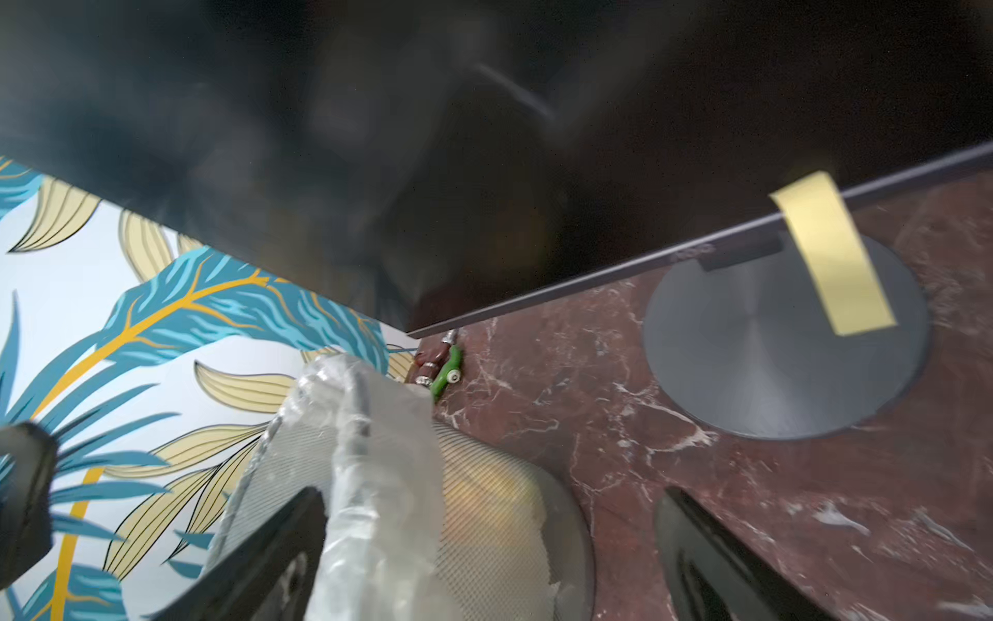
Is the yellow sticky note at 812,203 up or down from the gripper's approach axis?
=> Up.
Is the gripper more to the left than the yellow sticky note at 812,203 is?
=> Yes.
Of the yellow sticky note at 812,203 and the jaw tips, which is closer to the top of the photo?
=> The yellow sticky note at 812,203.
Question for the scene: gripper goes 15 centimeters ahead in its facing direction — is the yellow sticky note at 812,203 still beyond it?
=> No.
